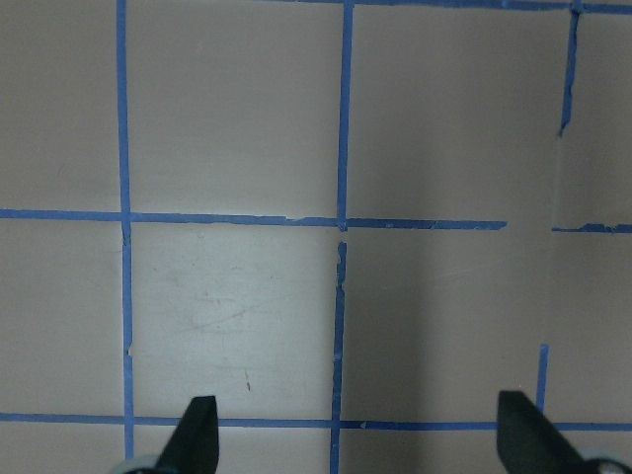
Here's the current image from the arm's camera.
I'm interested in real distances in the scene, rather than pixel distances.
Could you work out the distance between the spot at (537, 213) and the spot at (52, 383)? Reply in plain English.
Roughly 58.6 centimeters.
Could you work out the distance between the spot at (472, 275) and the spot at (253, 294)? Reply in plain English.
Roughly 25.0 centimeters.
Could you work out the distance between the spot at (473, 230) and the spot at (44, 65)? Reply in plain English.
Roughly 49.8 centimeters.
